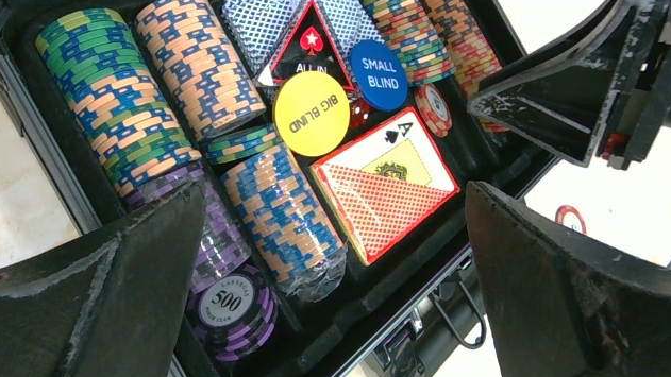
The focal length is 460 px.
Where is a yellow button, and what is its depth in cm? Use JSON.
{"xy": [312, 115], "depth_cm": 25.6}
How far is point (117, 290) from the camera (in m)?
0.089
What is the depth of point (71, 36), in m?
0.192
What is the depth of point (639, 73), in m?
0.217
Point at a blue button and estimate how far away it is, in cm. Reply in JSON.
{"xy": [378, 69], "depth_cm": 29.5}
